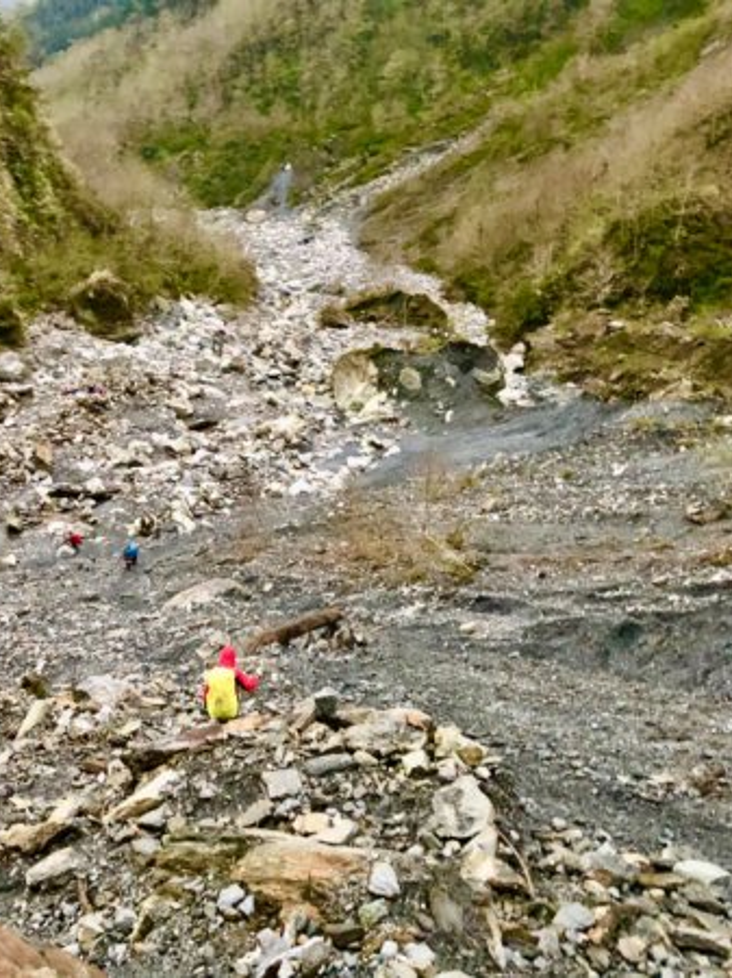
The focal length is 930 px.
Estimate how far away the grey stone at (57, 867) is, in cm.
537.9
